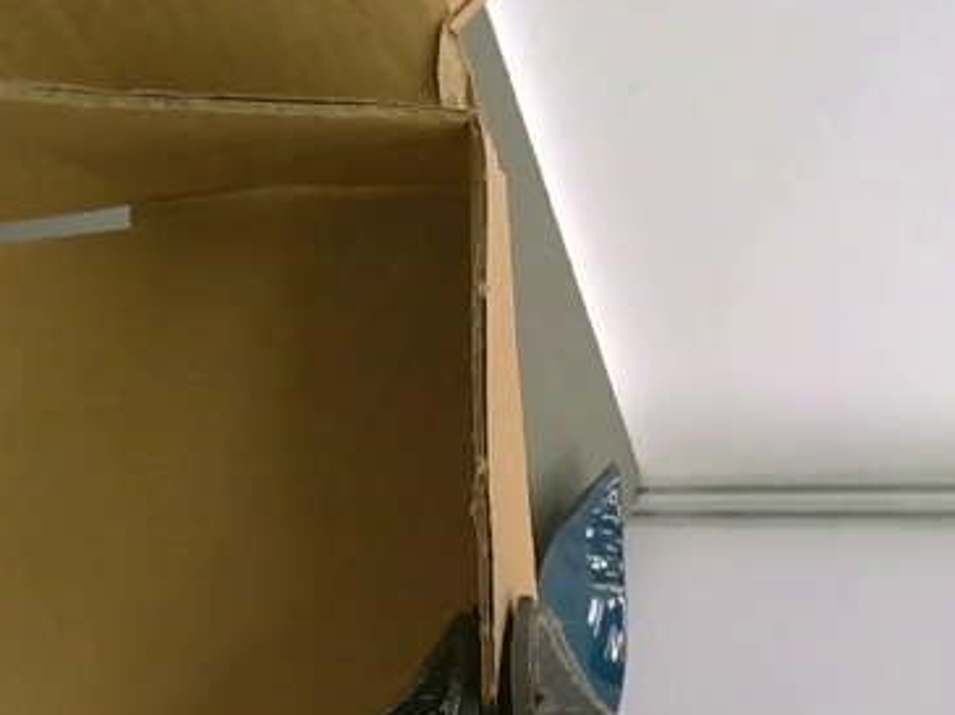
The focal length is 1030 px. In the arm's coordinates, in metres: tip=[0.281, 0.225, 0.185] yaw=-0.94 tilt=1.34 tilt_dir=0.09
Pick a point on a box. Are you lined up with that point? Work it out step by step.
Box: at (79, 527)
Where the gripper would land if lowered vertically: (75, 615)
Error right in the picture ~ 0.002 m
Error up in the picture ~ 0.016 m
Picture right, in the arm's axes = (cos(yaw), sin(yaw)) = (cos(-0.94), sin(-0.94)) = (0.590, -0.808)
Picture up, in the arm's axes = (-sin(yaw), cos(yaw)) = (0.808, 0.590)
Move = error right * picture right + error up * picture up = 0.002 * (0.590, -0.808) + 0.016 * (0.808, 0.590) = (0.014, 0.008) m
Goal = tip + move = (0.281, 0.225) + (0.014, 0.008) = (0.295, 0.233) m
Length of the move = sqrt(0.014**2 + 0.008**2) = 0.016 m
Lined up (within 0.02 m)? 0.016 < 0.02, so yes
